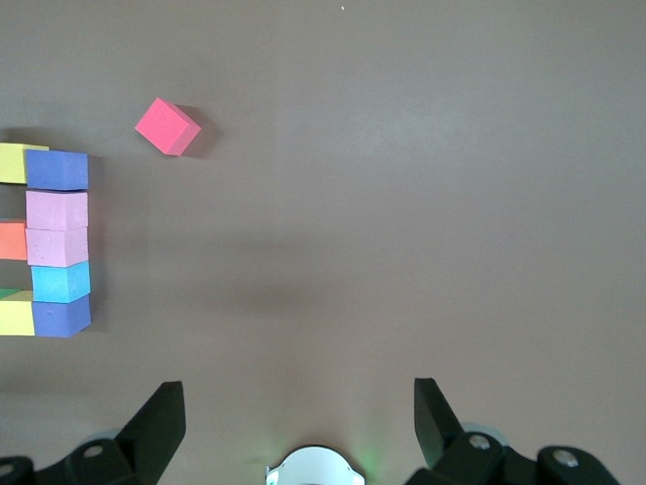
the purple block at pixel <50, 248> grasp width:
5.8 cm.
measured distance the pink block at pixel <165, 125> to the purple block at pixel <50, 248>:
27.4 cm.
